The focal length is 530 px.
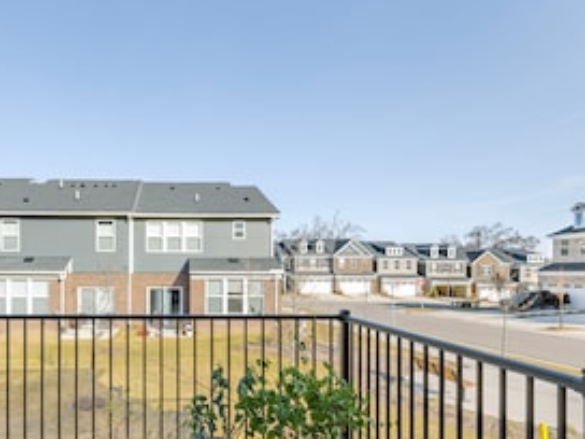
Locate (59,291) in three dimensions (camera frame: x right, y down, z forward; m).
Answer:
(-7.53, 2.29, 15.46)

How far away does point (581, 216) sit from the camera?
33.9 m

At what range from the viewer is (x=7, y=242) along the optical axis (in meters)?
16.1

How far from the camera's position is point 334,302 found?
3475 cm

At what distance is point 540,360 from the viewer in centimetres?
1400

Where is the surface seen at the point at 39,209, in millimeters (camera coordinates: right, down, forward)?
(-8564, -340, 16394)

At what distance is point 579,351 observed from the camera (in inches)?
631

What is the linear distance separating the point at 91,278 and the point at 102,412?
9.49 metres

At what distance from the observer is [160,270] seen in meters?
17.0

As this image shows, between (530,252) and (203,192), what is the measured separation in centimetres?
4097

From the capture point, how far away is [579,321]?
25.4m

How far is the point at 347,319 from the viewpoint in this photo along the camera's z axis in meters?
3.08

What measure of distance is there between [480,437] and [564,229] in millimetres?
35955

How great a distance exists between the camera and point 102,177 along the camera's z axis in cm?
1849

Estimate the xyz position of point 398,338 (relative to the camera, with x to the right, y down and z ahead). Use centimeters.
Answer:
(42, 53, 235)

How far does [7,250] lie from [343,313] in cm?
1627
